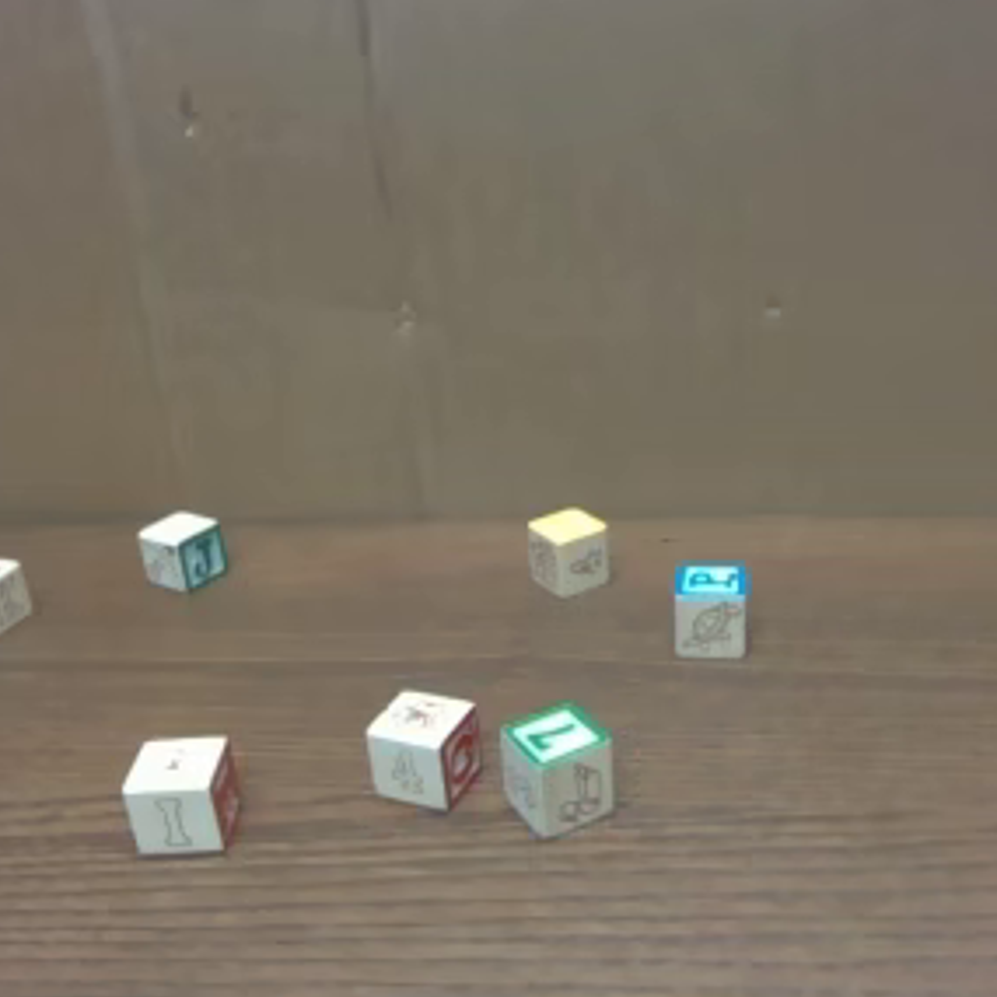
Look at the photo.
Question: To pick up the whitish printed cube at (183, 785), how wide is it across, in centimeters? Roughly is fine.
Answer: approx. 4 cm

